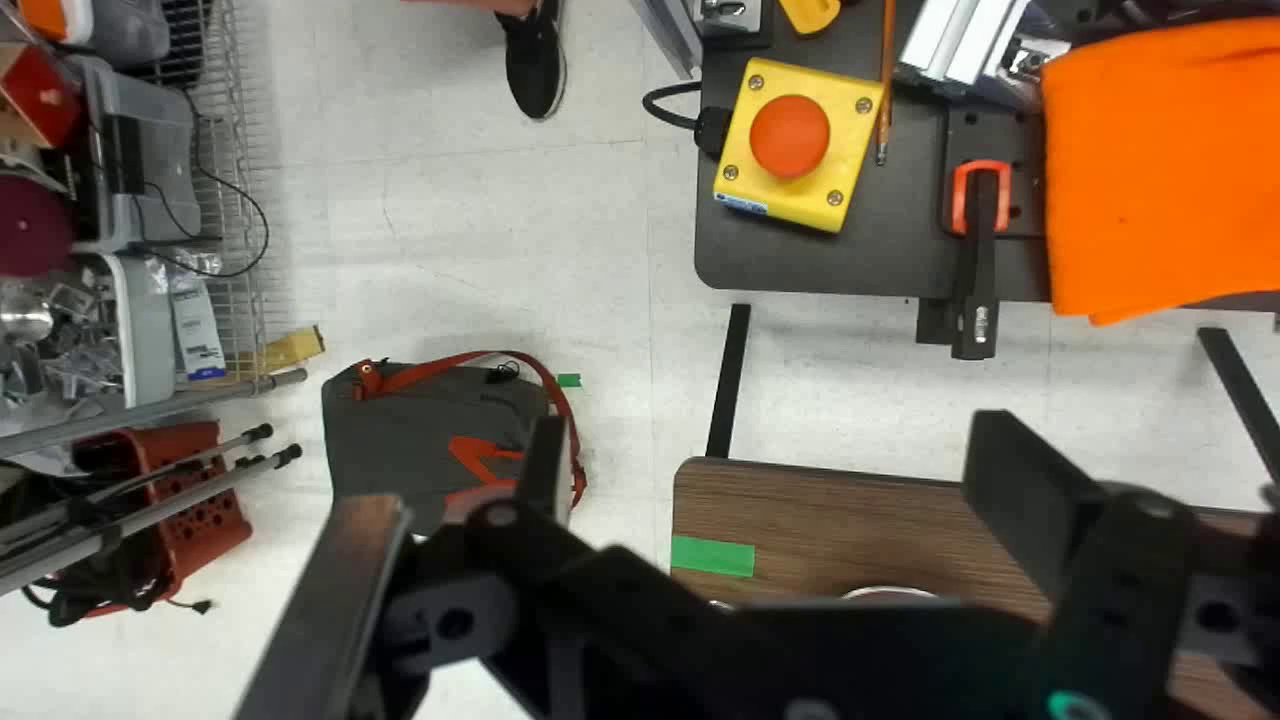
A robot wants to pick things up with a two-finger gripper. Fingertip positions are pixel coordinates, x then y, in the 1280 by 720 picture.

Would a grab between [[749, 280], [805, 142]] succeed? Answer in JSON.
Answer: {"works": false, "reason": "slips"}

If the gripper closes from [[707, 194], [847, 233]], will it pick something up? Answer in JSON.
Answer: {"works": true}

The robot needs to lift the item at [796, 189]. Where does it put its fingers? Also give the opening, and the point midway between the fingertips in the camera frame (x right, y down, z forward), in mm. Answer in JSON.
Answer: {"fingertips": [[722, 132], [871, 166]], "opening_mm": 90, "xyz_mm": [91, -128, 437]}

